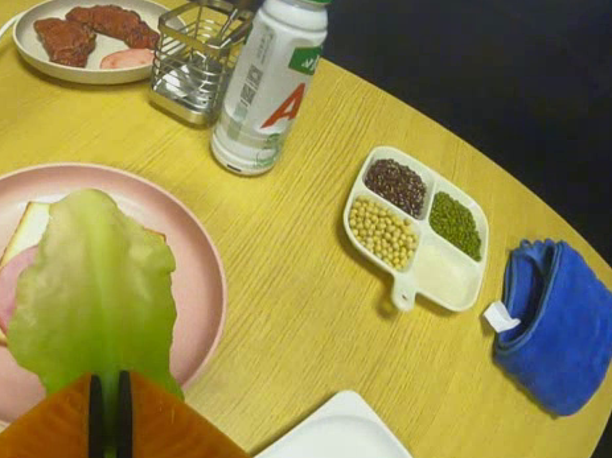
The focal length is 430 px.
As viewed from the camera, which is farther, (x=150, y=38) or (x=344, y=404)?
(x=150, y=38)

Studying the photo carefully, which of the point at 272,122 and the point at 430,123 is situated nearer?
the point at 272,122

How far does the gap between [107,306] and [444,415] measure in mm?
303

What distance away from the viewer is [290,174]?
1.321 feet

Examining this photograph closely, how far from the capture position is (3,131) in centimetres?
30.7

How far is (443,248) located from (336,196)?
11.9 centimetres

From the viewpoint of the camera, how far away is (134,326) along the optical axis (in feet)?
0.48

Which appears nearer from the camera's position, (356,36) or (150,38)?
(150,38)

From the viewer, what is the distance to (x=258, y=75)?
0.29m

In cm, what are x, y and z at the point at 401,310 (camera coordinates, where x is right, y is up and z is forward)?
(8.6, -7.7, 36.1)

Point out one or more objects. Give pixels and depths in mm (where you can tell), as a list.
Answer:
- blue cloth [558,325]
- wire holder [194,58]
- bread slice [19,242]: 233 mm
- white tray [346,457]: 262 mm
- white bottle [271,71]: 285 mm

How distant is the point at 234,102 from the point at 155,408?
0.897ft

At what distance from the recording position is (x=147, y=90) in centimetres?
40.6

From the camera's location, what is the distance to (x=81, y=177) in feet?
0.91

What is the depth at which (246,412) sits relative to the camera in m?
0.26

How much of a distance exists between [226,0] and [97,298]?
640 millimetres

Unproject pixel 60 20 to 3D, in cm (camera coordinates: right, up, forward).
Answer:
(-27.1, 29.8, 40.6)

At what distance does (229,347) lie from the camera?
0.934ft
